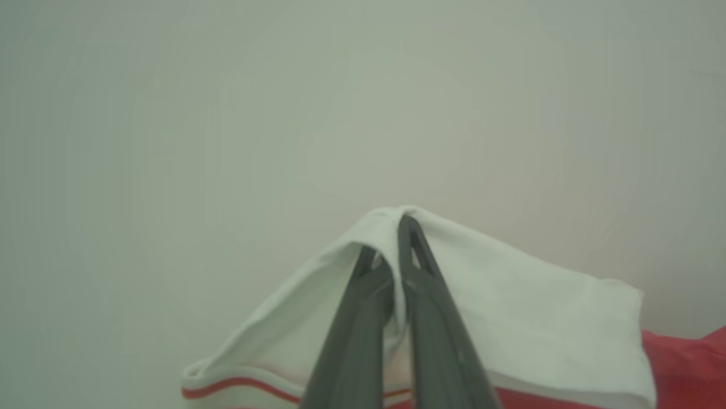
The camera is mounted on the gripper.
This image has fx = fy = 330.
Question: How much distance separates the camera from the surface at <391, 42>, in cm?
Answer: Approx. 26.5 cm.

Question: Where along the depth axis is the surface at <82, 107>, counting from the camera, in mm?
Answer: Approx. 241 mm.

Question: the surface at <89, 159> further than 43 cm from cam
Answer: No.

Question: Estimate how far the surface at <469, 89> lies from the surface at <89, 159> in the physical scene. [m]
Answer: Approx. 0.295 m.

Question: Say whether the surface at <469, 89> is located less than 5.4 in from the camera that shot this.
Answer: No.

